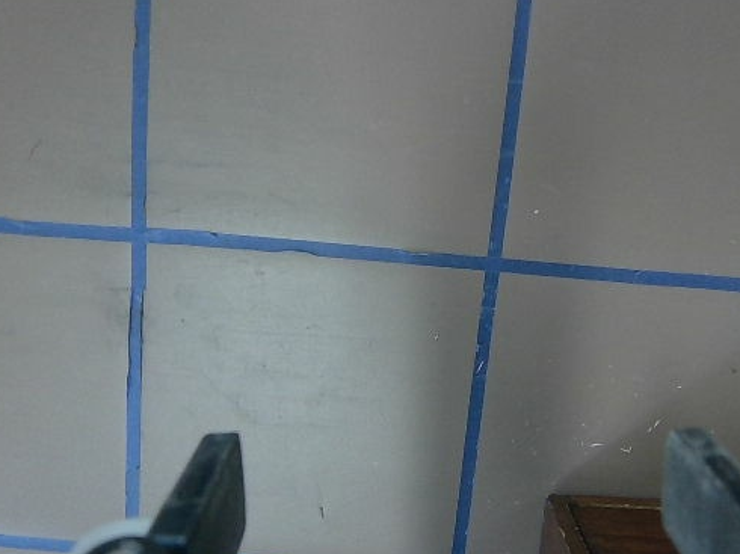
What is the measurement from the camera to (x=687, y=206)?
462 millimetres

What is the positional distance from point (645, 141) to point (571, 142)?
4.9cm

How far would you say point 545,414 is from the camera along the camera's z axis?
1.623ft

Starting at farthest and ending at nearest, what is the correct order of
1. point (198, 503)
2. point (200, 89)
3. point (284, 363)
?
1. point (284, 363)
2. point (200, 89)
3. point (198, 503)

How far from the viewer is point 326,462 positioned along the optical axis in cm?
50.8

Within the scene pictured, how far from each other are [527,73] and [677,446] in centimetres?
35.9

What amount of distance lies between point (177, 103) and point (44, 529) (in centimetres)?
32.3

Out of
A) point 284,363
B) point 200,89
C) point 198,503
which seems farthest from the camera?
point 284,363

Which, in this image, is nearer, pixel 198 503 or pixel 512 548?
pixel 198 503

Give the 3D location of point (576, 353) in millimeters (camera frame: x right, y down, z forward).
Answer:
(143, 54, 485)

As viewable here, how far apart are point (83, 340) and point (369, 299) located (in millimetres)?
199

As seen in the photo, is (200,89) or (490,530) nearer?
(200,89)

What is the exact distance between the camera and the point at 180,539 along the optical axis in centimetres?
11.0

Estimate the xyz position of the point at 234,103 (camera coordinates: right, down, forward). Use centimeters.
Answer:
(-8.7, -11.3, 46.1)

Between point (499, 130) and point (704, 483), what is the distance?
0.36 m

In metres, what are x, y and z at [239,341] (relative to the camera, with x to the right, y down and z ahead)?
(-0.090, 0.045, 0.493)

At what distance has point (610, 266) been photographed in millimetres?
472

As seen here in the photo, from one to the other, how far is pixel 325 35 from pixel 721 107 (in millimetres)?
261

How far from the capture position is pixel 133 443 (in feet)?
1.67

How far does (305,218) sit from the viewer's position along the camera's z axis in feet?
1.55

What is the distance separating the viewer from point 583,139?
456 mm

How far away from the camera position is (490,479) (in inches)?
19.91
